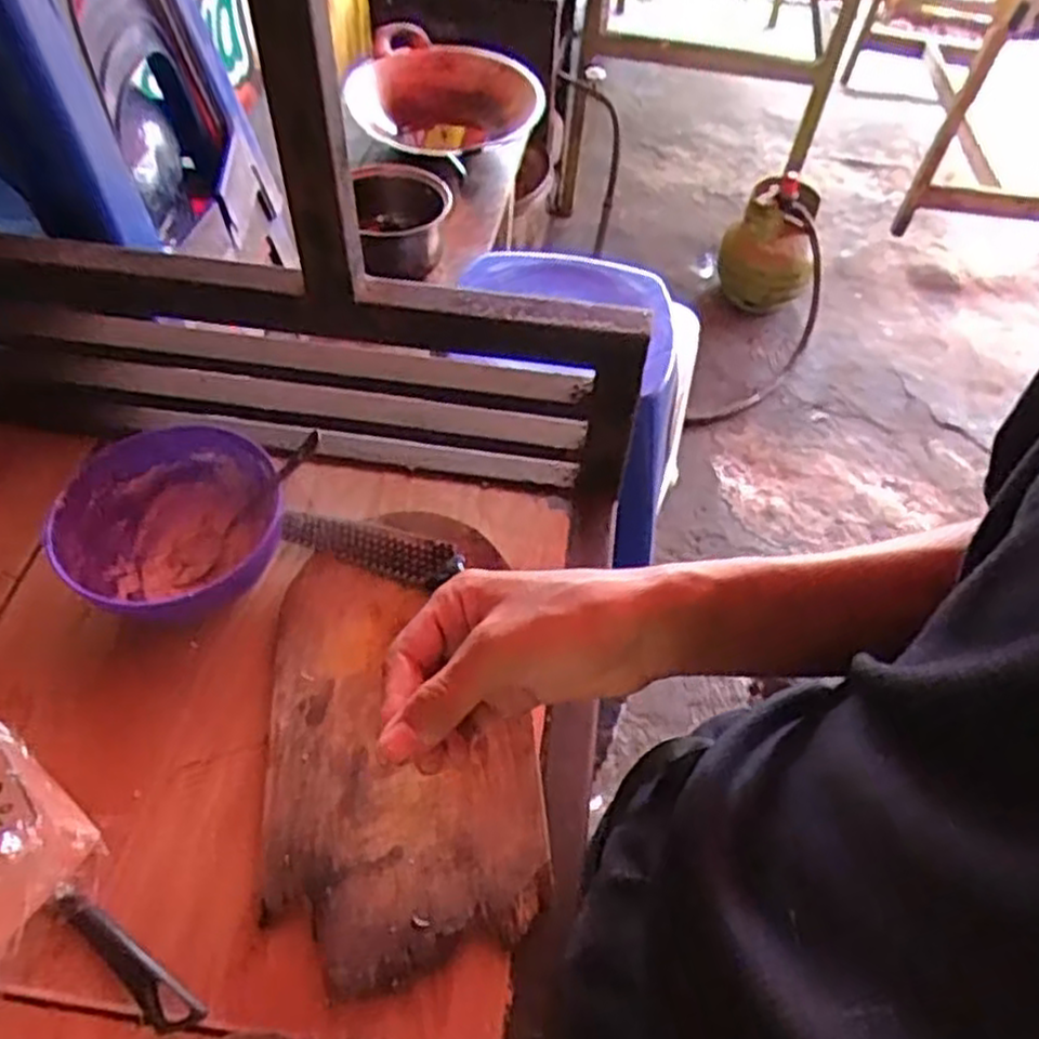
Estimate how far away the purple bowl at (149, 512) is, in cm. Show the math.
Endpoints: (45, 527), (282, 527)
Real span ≈ 16.6 cm
Span in the image = 282 − 45 = 237 px
Focal length ≈ 830 px
Depth = focal length × real span / span in the image = 830 × 16.6 / 237 = 58.1 cm
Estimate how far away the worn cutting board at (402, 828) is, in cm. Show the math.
Endpoints: (396, 511), (396, 987)
Real span ≈ 31.0 cm
Span in the image = 987 − 511 = 476 px
Depth = focal length × real span / span in the image = 830 × 31.0 / 476 = 54.1 cm
